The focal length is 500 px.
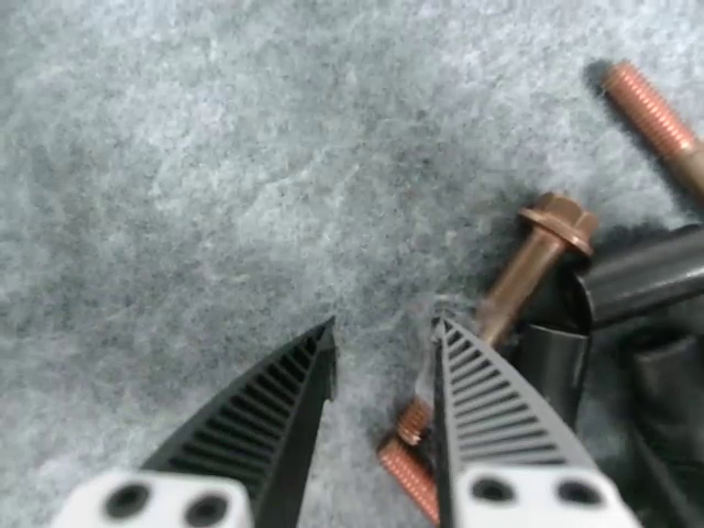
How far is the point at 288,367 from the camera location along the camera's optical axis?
111 millimetres

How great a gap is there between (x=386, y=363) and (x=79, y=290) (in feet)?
0.284

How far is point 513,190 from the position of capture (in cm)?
13.3

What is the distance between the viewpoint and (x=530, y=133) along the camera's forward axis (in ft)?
0.434

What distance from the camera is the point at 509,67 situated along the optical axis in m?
0.132

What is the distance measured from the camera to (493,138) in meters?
0.133

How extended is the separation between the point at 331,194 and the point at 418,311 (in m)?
0.040

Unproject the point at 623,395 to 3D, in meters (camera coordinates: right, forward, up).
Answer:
(0.072, 0.133, -0.035)

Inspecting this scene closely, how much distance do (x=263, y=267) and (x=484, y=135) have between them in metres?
0.069

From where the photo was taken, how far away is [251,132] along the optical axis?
0.441 feet

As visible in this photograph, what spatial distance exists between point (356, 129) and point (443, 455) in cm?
8.5

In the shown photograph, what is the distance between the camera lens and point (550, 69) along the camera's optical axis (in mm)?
132

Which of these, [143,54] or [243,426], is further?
[143,54]

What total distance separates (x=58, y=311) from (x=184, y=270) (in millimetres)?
37

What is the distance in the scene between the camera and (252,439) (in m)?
0.091

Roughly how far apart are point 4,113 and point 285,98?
78 mm

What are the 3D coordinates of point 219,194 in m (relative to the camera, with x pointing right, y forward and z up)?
(-0.036, 0.135, 0.019)

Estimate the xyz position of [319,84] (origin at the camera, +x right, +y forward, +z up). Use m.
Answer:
(-0.009, 0.134, 0.048)

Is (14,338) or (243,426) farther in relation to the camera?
(14,338)

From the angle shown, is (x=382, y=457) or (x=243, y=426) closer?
(x=243, y=426)

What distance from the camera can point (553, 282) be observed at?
0.132 m
